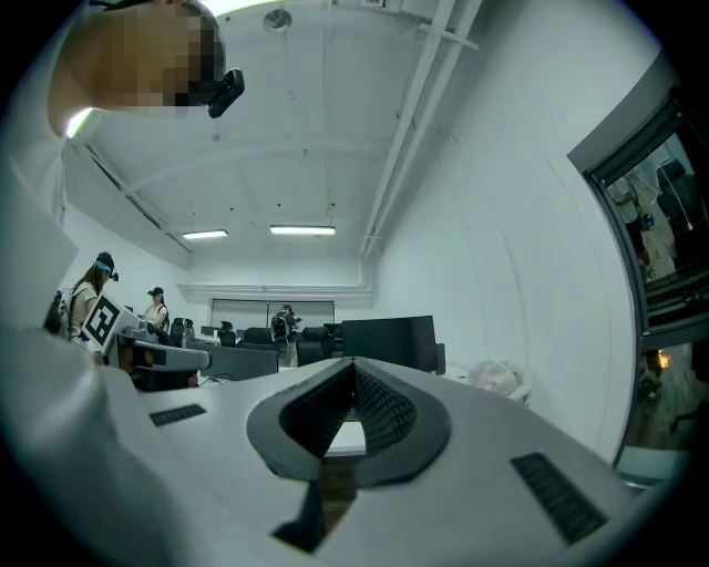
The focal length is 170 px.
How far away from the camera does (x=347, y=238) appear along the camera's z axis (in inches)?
167.31

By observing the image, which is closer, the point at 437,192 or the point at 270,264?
the point at 437,192

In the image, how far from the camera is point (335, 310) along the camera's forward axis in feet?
14.047

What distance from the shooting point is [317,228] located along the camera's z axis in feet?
9.668

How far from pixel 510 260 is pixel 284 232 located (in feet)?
10.578

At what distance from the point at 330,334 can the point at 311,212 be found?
252.2 cm

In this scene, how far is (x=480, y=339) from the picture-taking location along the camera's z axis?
1042 millimetres

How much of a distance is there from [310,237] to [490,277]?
407.8 centimetres

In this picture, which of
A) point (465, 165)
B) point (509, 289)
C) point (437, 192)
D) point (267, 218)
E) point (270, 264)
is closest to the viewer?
point (509, 289)

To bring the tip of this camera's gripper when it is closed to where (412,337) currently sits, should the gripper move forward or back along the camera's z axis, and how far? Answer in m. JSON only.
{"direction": "forward", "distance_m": 0.926}

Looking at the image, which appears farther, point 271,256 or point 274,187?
point 271,256

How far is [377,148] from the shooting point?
2.018 metres

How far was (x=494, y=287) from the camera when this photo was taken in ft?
3.080

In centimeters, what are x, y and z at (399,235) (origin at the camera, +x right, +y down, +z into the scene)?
(77.2, -74.5, 273.6)

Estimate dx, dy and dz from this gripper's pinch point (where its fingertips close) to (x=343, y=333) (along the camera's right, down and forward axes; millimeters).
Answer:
(-53, 284, 895)

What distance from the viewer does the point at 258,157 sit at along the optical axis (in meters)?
2.011

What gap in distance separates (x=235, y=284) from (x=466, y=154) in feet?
16.075

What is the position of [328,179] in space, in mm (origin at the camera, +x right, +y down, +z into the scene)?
(-427, -1684, 2584)

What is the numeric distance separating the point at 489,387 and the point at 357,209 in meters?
3.414

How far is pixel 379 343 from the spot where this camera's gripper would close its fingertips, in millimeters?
976

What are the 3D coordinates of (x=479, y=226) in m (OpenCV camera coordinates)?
(0.939, -0.396, 1.056)

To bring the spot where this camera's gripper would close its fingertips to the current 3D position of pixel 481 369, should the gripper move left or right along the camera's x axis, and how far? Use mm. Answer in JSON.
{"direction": "right", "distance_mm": 717}

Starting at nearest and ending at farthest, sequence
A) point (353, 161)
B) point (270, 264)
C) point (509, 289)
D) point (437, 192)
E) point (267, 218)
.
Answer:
point (509, 289) → point (437, 192) → point (353, 161) → point (267, 218) → point (270, 264)

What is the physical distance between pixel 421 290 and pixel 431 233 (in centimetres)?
71.0

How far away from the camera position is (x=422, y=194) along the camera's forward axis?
189.2cm

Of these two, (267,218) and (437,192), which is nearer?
(437,192)

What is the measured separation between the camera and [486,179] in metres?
0.910
